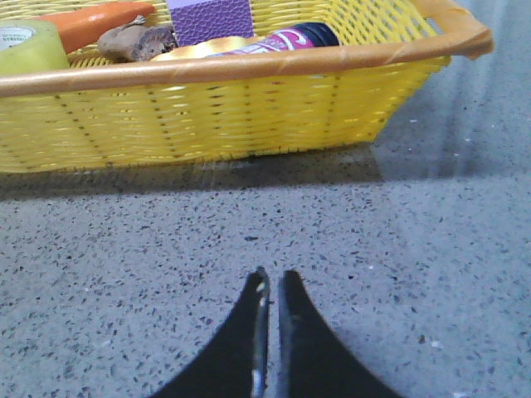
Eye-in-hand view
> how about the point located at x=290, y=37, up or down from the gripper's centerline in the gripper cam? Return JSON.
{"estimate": "up"}
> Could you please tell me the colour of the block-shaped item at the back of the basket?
Purple
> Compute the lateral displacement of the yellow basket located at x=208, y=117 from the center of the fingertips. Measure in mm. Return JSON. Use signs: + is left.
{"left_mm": 28}
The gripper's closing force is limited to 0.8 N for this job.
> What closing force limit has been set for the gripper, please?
0.8 N
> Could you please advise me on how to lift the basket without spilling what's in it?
Grip it firmly by the rim and keep it level as you lift it slowly.
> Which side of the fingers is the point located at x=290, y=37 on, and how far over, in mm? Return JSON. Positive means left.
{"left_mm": -14}
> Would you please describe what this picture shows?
A yellow basket with a brown rim, holding several assorted items, sits on a speckled grey surface, with dark gripper tips at the bottom of the view.
